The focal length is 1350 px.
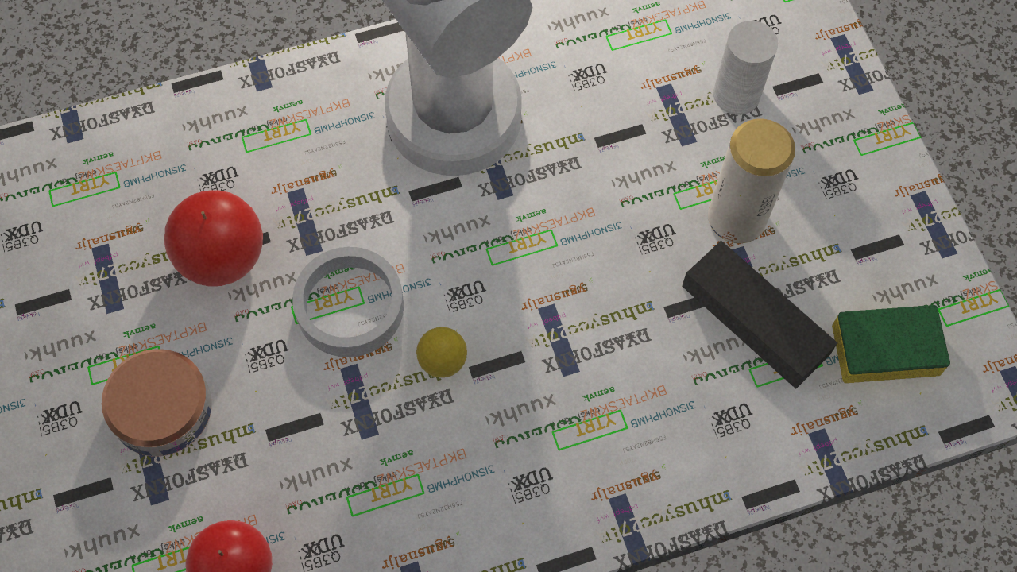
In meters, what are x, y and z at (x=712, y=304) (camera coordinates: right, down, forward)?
(0.176, 0.016, 1.165)

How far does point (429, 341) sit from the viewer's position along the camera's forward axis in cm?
112.2

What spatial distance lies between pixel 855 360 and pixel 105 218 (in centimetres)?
66.8

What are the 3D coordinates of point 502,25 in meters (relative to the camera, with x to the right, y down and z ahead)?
(-0.005, -0.205, 1.062)

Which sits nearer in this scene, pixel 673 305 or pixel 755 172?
pixel 755 172

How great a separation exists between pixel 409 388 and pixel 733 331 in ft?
0.931

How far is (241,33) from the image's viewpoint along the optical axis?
228.2cm

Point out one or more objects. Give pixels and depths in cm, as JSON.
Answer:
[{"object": "ball", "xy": [442, 352], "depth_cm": 111.7}, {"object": "cylinder", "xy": [744, 67], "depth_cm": 118.8}]

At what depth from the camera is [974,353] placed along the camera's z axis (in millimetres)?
1165

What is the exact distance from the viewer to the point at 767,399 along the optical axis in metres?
1.147

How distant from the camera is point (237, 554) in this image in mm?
1029

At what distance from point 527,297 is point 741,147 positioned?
0.230 metres

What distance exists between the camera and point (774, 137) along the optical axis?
1.096 metres

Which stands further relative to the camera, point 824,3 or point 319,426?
point 824,3

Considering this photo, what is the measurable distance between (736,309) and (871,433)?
153mm

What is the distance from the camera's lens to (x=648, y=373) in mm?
1155

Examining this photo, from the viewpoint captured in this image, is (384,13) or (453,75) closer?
(453,75)

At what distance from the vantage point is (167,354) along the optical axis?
44.13 inches
